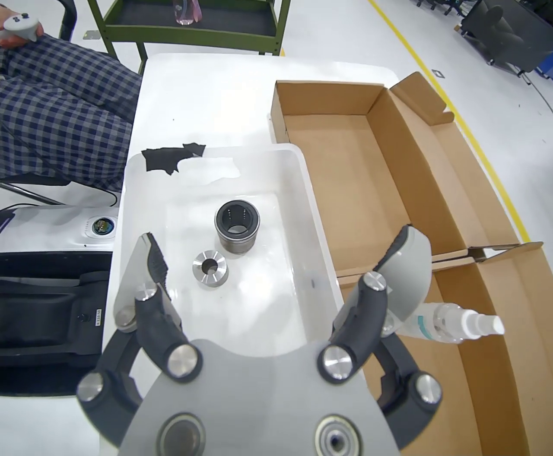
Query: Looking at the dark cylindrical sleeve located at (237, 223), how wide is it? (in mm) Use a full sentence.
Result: The dark cylindrical sleeve located at (237, 223) is roughly 47 millimeters across.
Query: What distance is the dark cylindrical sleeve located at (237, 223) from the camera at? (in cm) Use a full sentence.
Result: From the lens, the dark cylindrical sleeve located at (237, 223) is about 26.4 centimeters away.
